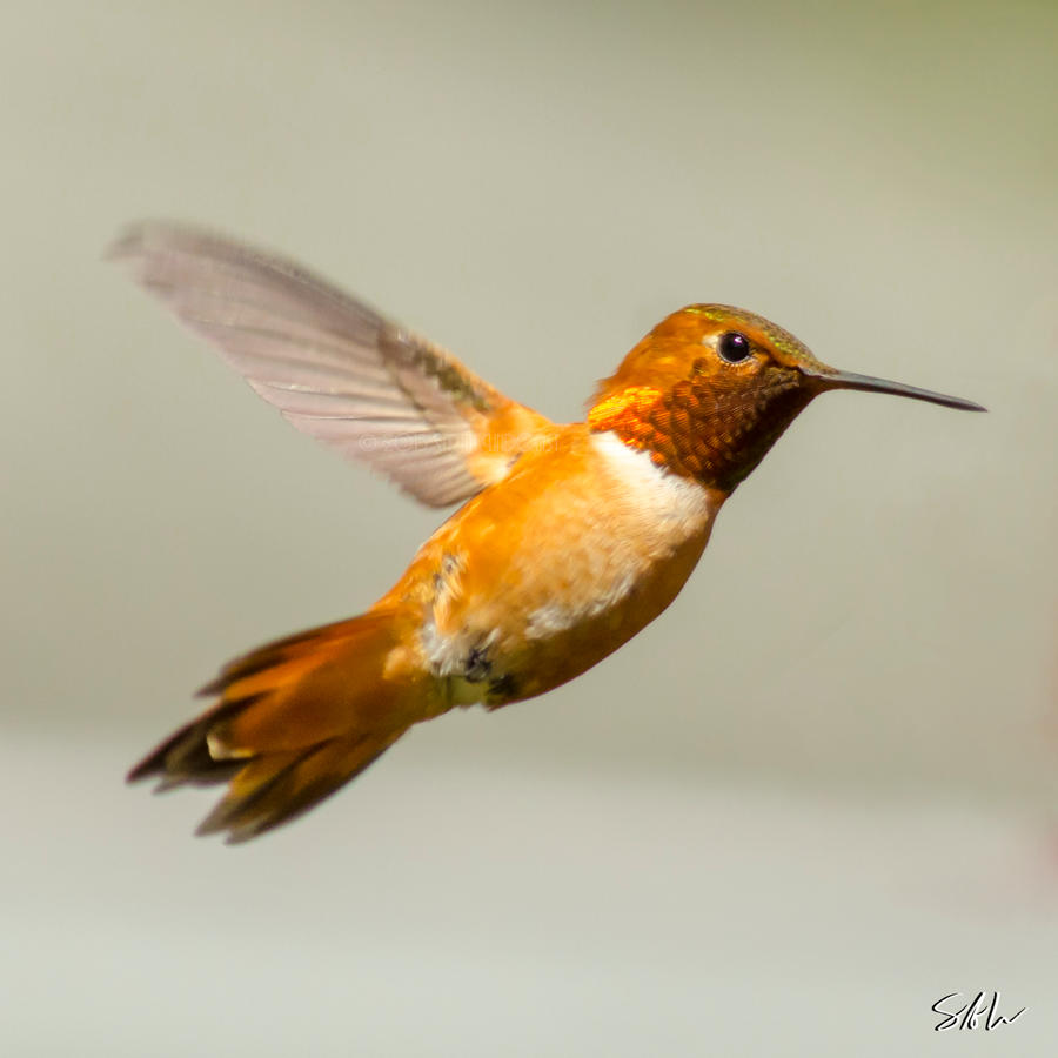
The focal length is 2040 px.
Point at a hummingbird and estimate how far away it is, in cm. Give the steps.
Position in the image: (508, 533)
Opposite edges: (132, 774), (972, 403)
Size in the image = sqrt((972 - 132)**2 + (774 - 403)**2) = 918 px
Physical size ~ 8.0 cm
Depth = focal length * physical size / size in the image = 2040 * 8.0 / 918 = 17.8 cm
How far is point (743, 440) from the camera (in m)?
0.17
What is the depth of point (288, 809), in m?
0.18
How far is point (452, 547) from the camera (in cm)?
18.2
